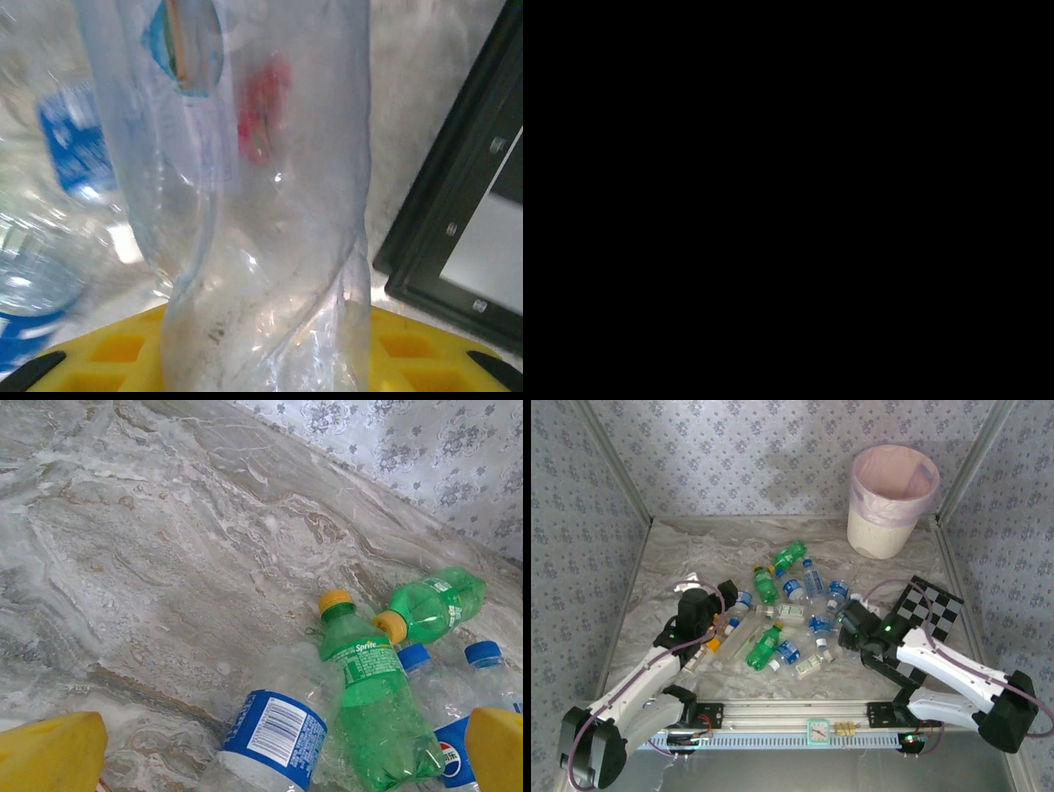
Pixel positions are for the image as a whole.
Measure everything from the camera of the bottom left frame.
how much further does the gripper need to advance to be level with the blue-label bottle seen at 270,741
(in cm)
7.6 cm
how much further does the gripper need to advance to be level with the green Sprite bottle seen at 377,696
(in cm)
12.8 cm
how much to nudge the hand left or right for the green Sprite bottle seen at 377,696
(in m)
Right 0.066 m
